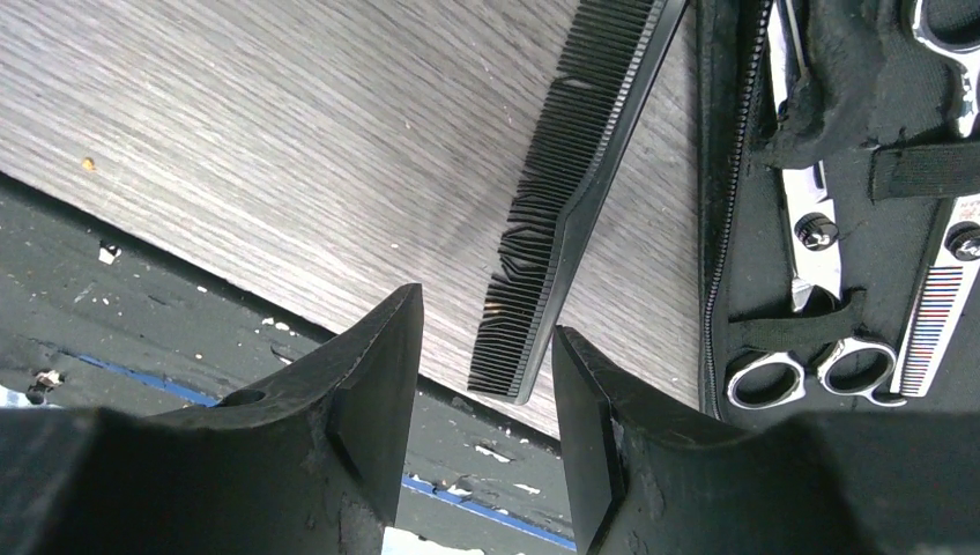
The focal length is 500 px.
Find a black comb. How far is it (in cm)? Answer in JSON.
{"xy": [621, 34], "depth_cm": 11.3}
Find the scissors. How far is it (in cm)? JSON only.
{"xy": [815, 234], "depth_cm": 12.8}
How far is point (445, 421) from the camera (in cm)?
21.0
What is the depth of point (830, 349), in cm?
16.3
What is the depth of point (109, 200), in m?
0.15
